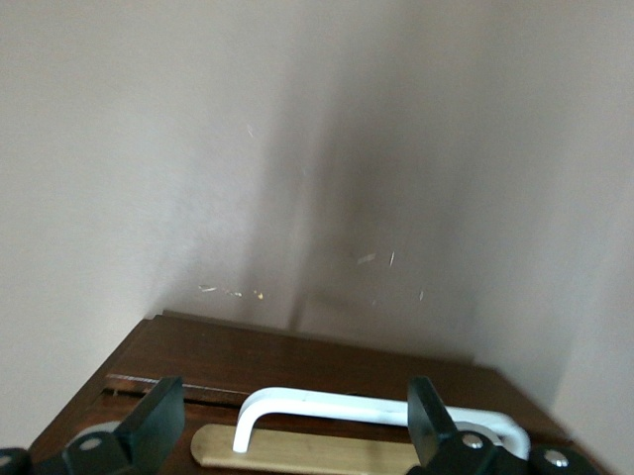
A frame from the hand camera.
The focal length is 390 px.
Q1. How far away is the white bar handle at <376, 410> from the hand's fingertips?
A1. 5.9 cm

